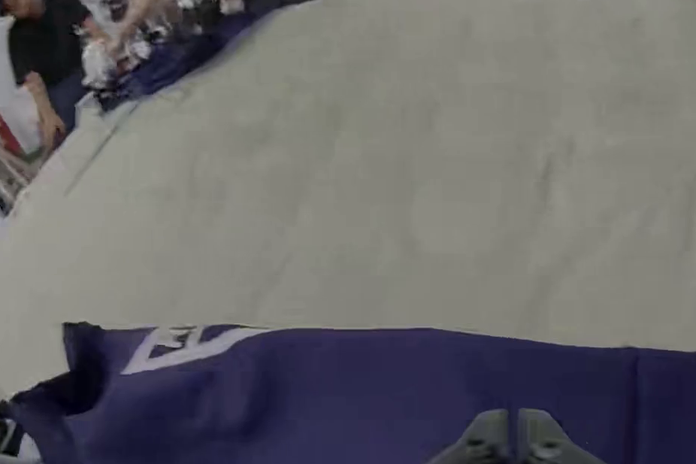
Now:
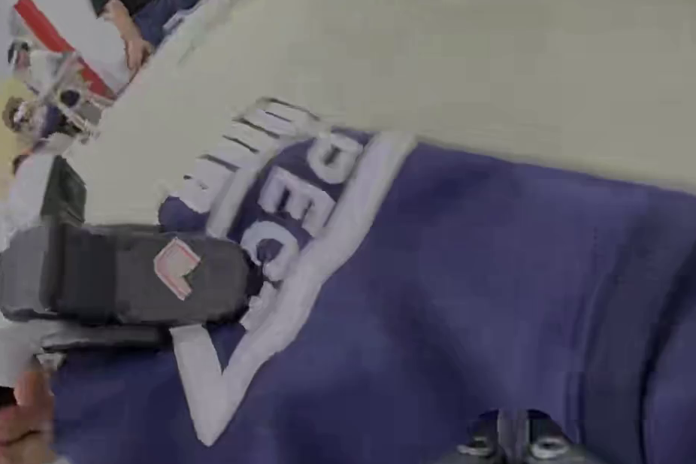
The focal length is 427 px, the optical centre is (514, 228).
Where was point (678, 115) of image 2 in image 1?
[344, 266]
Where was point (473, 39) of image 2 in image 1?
[260, 201]
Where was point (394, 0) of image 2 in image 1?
[229, 152]
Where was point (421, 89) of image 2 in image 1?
[226, 238]
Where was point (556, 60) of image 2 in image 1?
[296, 223]
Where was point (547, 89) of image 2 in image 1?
[286, 245]
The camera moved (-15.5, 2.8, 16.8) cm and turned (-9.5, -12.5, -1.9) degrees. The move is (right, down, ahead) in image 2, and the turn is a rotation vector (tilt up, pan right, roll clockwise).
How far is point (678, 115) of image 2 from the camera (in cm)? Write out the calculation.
In image 1: (344, 266)
Lens distortion: too large to triangulate
Depth ≈ 21.0 cm
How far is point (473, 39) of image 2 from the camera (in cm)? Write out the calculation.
In image 1: (260, 201)
Lens distortion: too large to triangulate
Depth ≈ 30.0 cm
